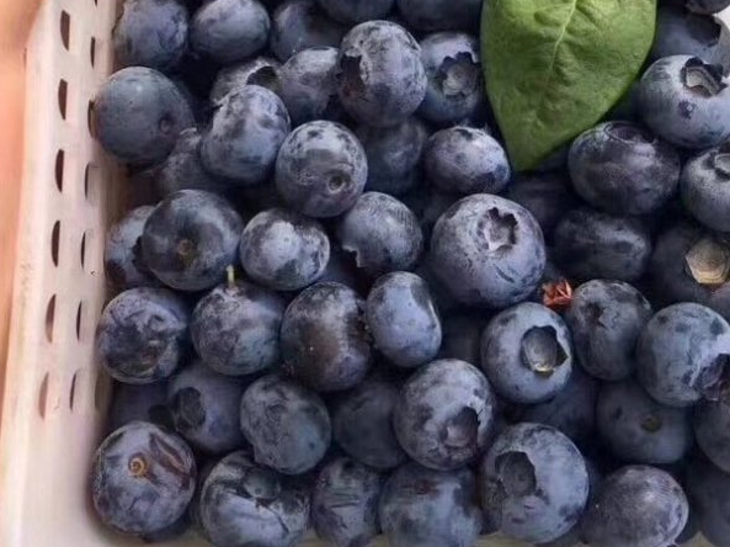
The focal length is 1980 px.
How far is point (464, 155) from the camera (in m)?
0.273
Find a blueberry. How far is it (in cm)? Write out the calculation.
Location: (533, 483)
Edges: (527, 424), (541, 543)
Size in the image = √((541 - 527)² + (543 - 424)²) = 120 px
Real size ≈ 1.6 cm
Distance from the camera = focal length · real size / size in the image = 1980 · 1.6 / 120 = 26.4 cm
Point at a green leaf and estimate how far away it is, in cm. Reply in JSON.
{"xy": [566, 22], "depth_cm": 27.9}
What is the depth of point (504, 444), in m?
0.260
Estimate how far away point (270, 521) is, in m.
0.260
